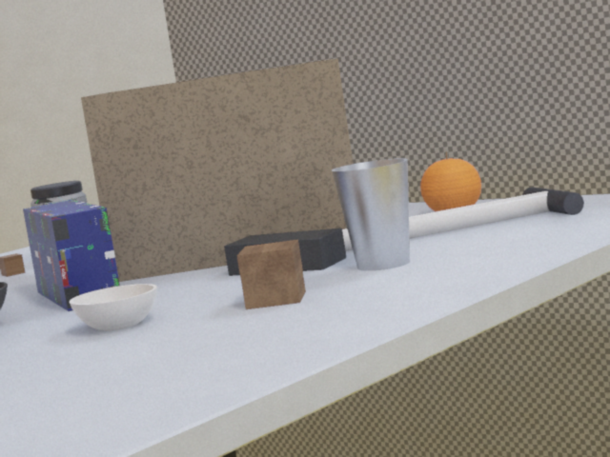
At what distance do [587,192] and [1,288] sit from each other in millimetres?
847

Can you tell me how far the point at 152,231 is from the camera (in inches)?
57.36

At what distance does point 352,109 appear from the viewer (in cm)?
196.1

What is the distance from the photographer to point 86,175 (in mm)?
4877

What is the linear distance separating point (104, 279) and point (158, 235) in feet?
0.479

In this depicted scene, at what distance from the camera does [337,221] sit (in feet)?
4.799

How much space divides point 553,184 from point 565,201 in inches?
12.14

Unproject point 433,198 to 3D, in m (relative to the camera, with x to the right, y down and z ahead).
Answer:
(0.163, -0.038, 1.580)

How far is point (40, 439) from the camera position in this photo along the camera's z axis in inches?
33.00

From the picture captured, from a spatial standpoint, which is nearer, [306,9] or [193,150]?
[193,150]

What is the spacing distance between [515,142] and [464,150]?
3.47 inches

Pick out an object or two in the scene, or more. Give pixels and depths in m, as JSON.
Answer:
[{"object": "cube", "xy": [272, 274], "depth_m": 1.172}, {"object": "block", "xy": [11, 265], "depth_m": 1.650}]

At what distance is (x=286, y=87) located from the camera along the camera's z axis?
144.0cm

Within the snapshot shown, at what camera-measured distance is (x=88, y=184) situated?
4.882 meters

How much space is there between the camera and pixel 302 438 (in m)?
2.180

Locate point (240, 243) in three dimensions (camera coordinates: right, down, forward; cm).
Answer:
(-7.1, 1.6, 138.2)

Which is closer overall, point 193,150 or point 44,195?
point 193,150

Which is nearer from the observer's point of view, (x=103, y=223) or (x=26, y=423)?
(x=26, y=423)
